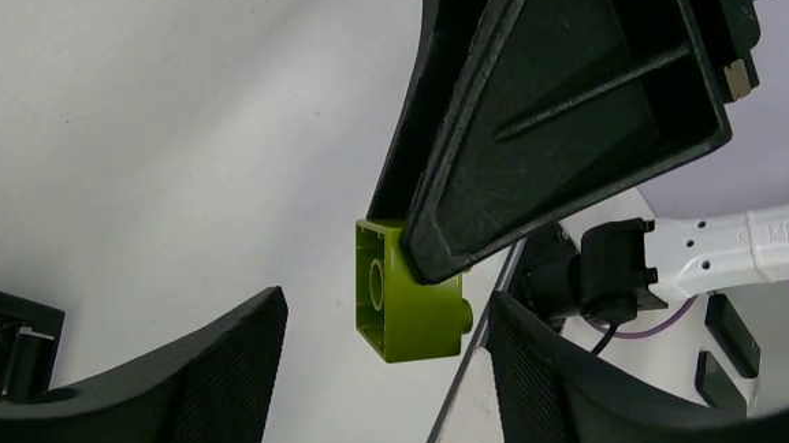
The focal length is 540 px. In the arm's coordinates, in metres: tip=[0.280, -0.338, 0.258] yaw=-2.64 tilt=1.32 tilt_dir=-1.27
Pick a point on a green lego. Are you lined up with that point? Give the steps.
Green lego: at (409, 320)
Spot straight below the gripper: (384, 299)
Offset right in the image ≈ -0.011 m (measured parallel to the ground, though from here the point appears right of the landing spot)
Offset up in the image ≈ -0.011 m
Image right, in the arm's axes = (cos(yaw), sin(yaw)) = (cos(-2.64), sin(-2.64)) = (-0.877, -0.481)
Image up, in the arm's axes = (-sin(yaw), cos(yaw)) = (0.481, -0.877)
Move = offset right · image right + offset up · image up = -0.011 · (-0.877, -0.481) + (-0.011) · (0.481, -0.877) = (0.004, 0.015) m
Goal = tip + move = (0.280, -0.338) + (0.004, 0.015) = (0.284, -0.323) m
Distance to move = √(0.004² + 0.015²) = 0.016 m
Lined up (within 0.02 m)? 0.016 < 0.02, so yes
